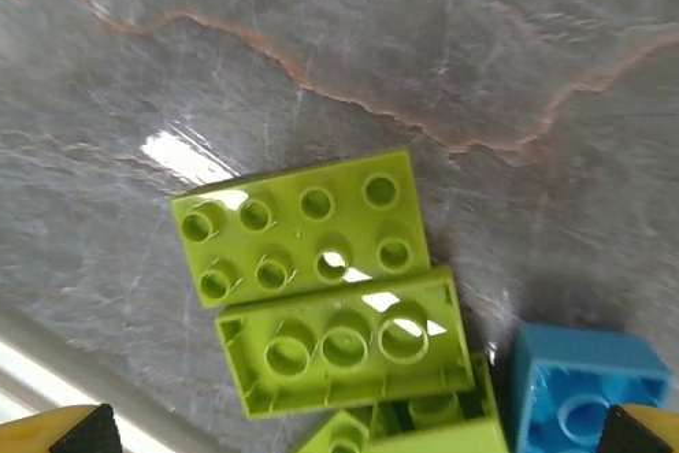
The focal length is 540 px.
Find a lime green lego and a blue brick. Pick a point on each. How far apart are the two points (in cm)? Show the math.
Lime green lego: pixel (303, 231), depth ~ 13.6 cm
Blue brick: pixel (574, 372), depth ~ 12.9 cm
Gap across the image ~ 7.5 cm
Depth gap = 13.6 - 12.9 = 0.7 cm
Straight-line distance = sqrt(gap across the image**2 + depth gap**2) = sqrt(7.5**2 + 0.7**2) = 7.5 cm
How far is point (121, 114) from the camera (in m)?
0.145
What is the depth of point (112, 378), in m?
0.169
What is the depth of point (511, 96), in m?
0.130
